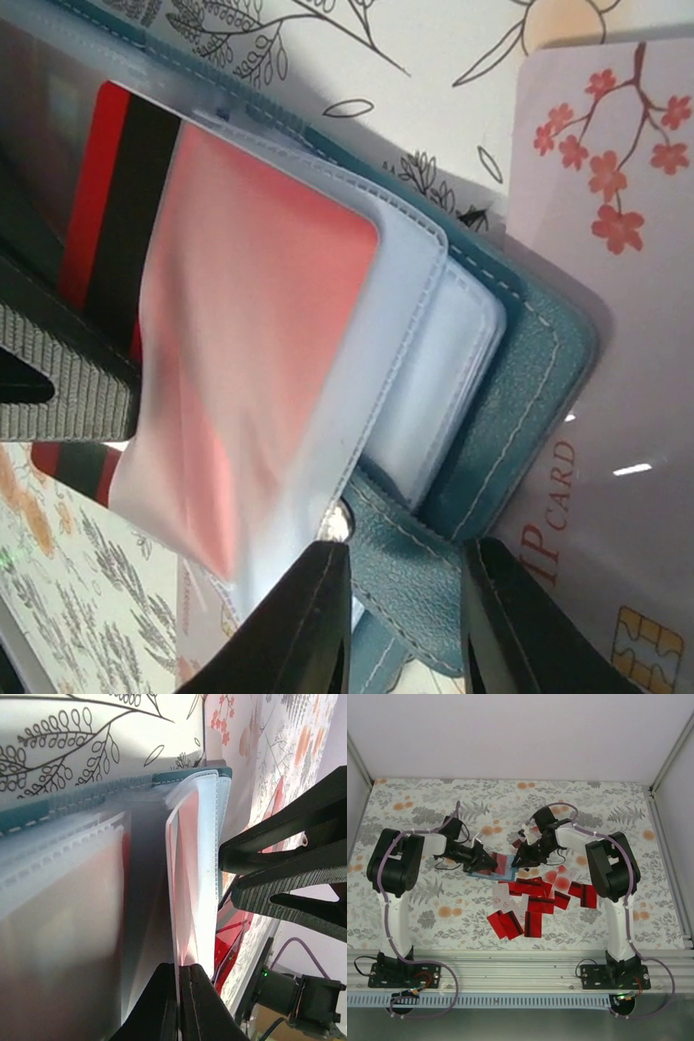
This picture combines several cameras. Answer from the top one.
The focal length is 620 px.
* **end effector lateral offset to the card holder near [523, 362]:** Right by 1.4 centimeters.
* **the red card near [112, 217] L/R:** Left.
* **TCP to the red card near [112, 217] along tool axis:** 3.6 centimeters.
